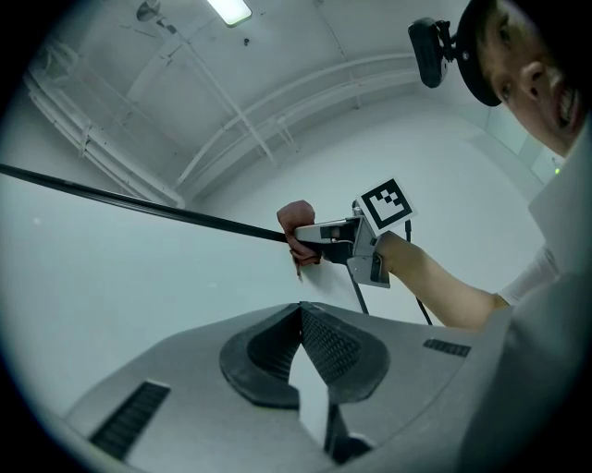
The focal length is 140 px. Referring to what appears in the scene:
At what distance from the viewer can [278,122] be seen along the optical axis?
1096 millimetres

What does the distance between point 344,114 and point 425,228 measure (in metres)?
1.78

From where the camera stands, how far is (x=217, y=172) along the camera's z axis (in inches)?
65.03

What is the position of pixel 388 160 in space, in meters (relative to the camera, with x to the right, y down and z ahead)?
(0.685, -0.564, 0.859)

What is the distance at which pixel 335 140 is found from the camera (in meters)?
1.23

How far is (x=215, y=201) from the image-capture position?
72.51 inches

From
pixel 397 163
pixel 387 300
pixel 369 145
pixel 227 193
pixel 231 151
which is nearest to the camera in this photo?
pixel 387 300

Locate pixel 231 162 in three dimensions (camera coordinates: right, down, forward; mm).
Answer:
(-850, -957, 1596)

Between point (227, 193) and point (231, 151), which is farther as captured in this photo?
point (227, 193)

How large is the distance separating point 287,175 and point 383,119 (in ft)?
4.00

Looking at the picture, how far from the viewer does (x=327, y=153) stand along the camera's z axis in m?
1.18

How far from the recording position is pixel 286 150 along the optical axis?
155.4 cm

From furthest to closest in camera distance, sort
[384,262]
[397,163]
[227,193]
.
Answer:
[227,193]
[397,163]
[384,262]

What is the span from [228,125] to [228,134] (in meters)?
0.24

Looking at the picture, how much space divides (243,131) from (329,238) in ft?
6.34

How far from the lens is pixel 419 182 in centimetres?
69.0

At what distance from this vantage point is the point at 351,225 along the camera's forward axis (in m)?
0.21

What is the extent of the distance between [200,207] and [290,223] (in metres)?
2.47

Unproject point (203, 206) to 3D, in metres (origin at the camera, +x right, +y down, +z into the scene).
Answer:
(-1.504, -0.471, 1.988)

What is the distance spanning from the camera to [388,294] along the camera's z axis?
0.57 metres

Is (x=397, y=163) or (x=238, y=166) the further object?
(x=238, y=166)

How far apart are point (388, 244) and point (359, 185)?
0.83 m

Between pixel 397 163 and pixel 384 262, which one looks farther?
pixel 397 163
